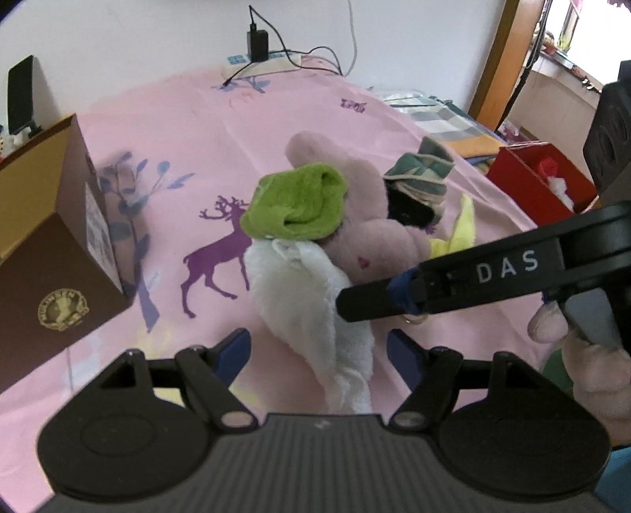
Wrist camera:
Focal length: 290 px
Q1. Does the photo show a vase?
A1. nope

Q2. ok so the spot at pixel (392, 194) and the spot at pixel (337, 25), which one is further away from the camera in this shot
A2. the spot at pixel (337, 25)

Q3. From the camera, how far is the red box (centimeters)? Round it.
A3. 38 centimetres

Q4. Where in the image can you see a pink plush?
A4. (367, 221)

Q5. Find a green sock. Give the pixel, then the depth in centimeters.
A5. (296, 205), 18 centimetres

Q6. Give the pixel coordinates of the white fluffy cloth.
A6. (312, 300)

